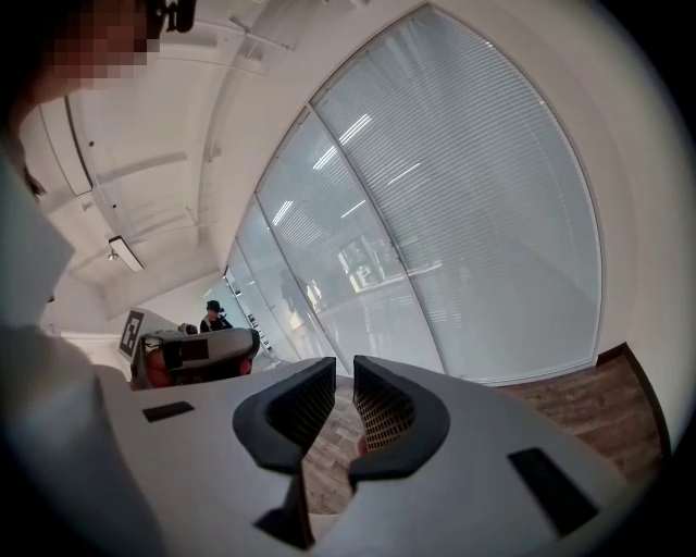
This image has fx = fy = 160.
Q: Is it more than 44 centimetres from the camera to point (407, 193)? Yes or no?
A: Yes
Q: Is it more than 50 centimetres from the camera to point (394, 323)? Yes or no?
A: Yes
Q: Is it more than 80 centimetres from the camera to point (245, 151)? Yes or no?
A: Yes
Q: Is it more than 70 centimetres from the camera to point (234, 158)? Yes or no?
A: Yes
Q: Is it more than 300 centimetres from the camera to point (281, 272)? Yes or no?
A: No
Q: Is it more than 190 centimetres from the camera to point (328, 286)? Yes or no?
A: No
